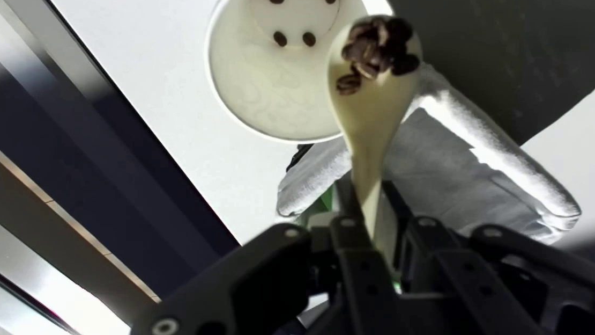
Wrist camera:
Measured point to point, point (554, 9) and the pale wooden spoon @ (369, 130) are 22 cm apart.
Along the camera's viewing axis, the pale wooden spoon @ (369, 130) is 15 cm out.
For point (83, 43) versus the coffee grounds @ (374, 47), closer to the camera is the coffee grounds @ (374, 47).
Taking depth into account, point (421, 121) and point (73, 74) are 58 cm apart.
